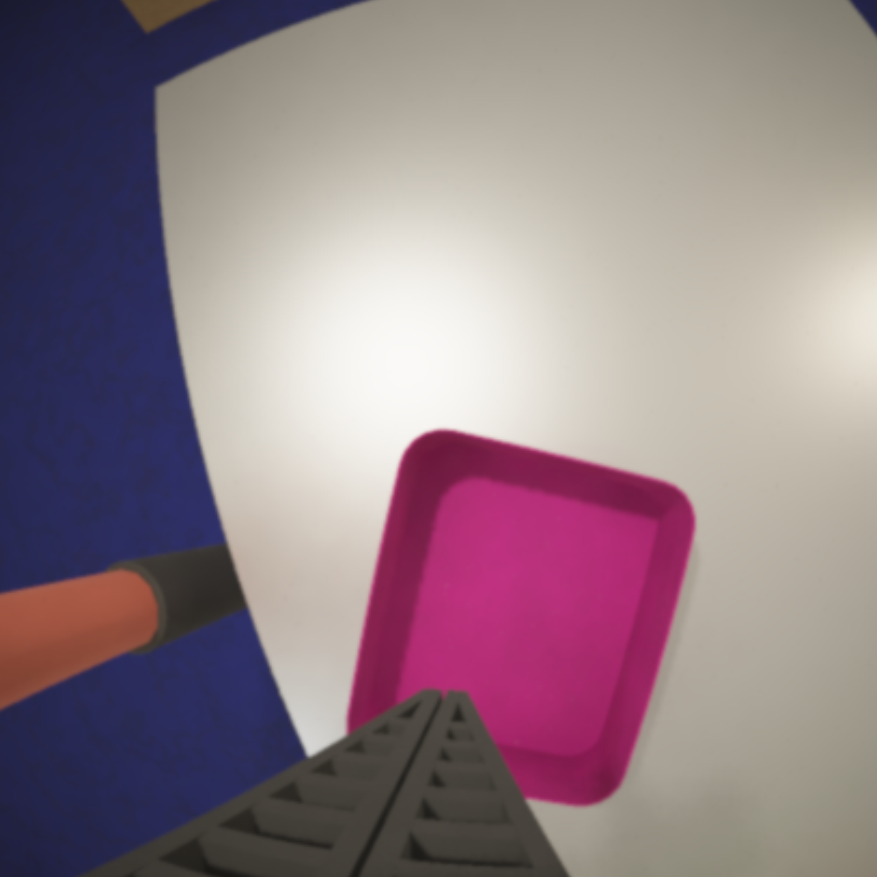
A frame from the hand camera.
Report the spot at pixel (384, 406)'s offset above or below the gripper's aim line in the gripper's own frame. up: 124mm
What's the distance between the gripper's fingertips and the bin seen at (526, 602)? 336mm
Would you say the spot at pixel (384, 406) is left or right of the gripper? left
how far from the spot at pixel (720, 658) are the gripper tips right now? 409mm
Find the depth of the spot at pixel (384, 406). 455mm
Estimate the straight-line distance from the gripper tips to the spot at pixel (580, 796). 324mm
